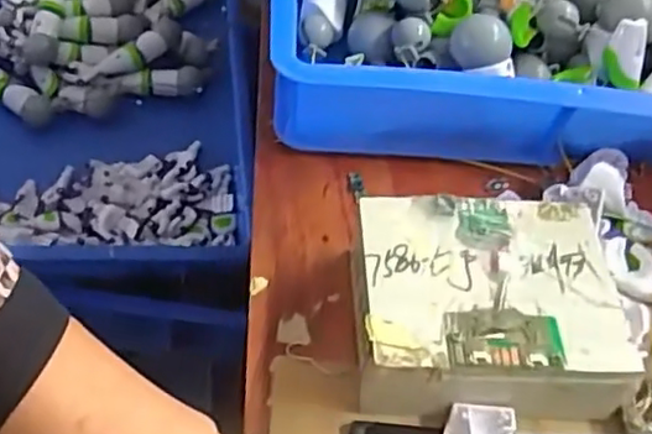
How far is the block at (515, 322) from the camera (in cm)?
37.2
